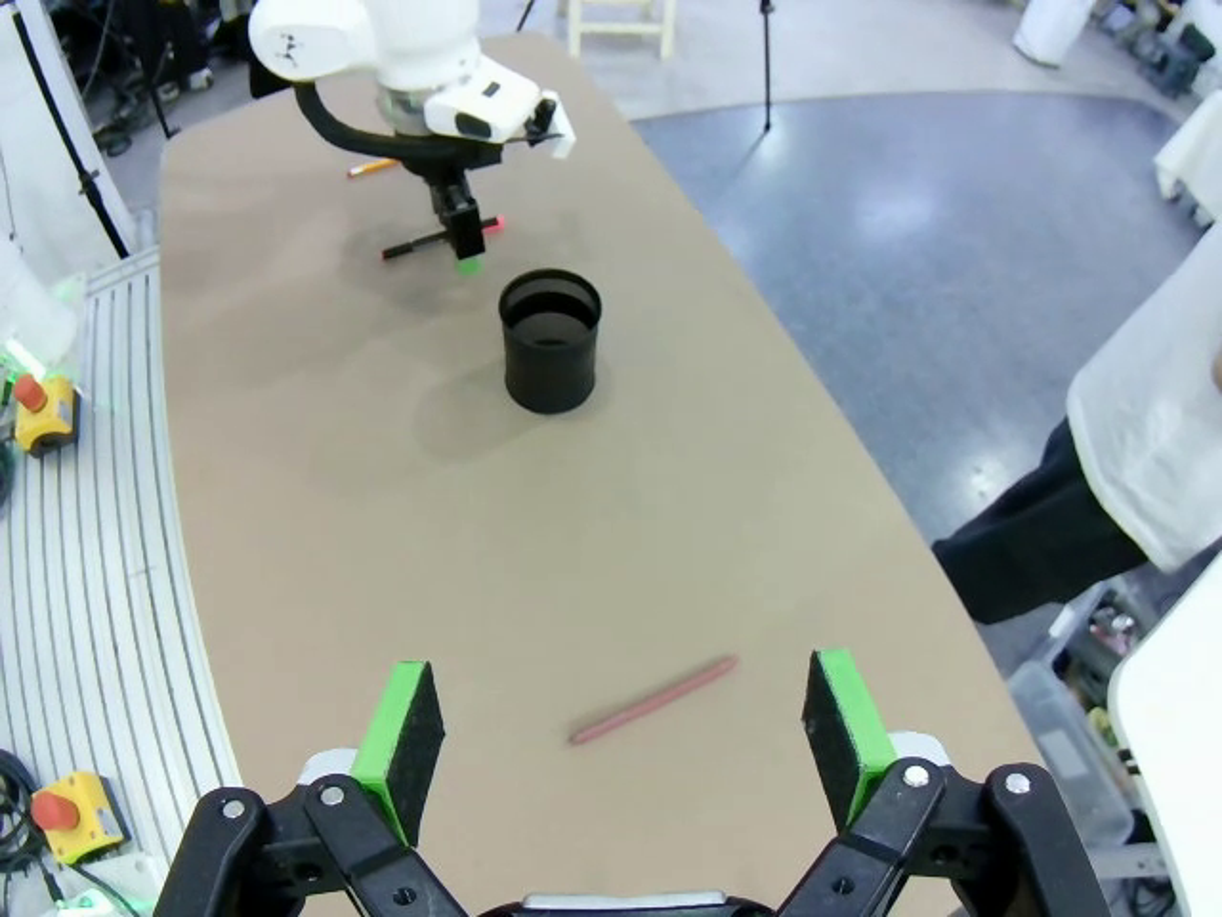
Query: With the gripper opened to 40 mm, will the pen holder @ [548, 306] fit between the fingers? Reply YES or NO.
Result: NO
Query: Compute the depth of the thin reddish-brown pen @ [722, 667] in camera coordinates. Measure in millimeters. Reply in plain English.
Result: Looks like 513 mm.
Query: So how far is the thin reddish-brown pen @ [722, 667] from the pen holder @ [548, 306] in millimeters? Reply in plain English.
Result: Just about 325 mm.
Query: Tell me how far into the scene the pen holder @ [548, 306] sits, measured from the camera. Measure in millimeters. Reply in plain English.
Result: The depth is 569 mm.
